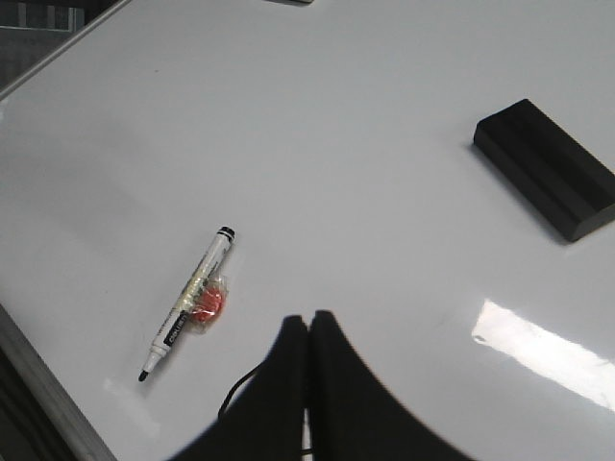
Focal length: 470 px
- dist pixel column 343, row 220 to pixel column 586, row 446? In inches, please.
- ~9.2 in
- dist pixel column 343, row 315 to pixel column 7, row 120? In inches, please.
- ~19.7 in
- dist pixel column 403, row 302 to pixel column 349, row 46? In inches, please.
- ~12.2 in
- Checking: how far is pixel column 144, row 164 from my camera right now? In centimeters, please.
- ~50.1 cm
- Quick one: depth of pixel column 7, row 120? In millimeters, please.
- ~590 mm
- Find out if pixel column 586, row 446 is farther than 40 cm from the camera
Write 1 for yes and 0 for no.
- 0
